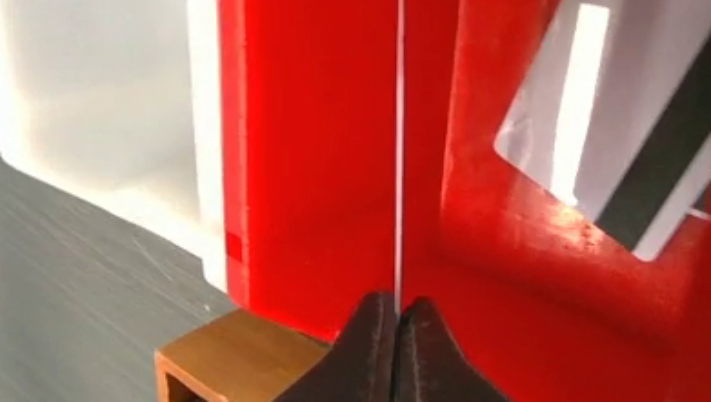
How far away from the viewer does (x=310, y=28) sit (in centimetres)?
17.9

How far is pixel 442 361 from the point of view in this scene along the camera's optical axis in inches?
4.11

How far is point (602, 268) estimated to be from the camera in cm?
20.8

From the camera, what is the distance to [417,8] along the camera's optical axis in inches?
7.93

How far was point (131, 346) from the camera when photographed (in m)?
0.435

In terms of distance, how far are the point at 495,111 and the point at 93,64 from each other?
143 millimetres

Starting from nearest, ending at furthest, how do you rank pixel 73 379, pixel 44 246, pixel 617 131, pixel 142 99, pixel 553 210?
pixel 617 131
pixel 553 210
pixel 142 99
pixel 44 246
pixel 73 379

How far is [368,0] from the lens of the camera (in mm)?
189

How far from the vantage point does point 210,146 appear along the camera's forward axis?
0.619 feet

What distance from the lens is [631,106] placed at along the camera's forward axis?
0.187 m

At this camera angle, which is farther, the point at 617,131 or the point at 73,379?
the point at 73,379

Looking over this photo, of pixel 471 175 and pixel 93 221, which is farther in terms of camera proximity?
pixel 93 221

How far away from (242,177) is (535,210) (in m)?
0.084

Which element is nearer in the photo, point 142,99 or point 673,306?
point 673,306

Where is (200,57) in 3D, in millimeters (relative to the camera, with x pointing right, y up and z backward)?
(-34, 32, -181)

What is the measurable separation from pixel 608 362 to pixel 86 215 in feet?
1.000

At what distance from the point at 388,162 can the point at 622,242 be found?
0.216ft

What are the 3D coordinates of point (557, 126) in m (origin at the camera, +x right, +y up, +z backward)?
(0.053, 0.020, -0.204)

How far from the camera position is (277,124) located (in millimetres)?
182

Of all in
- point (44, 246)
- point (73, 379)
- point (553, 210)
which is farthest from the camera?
point (73, 379)

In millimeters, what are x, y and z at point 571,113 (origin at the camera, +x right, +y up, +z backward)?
(56, 22, -199)

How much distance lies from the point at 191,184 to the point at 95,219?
0.476 feet

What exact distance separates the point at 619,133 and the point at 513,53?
0.036m
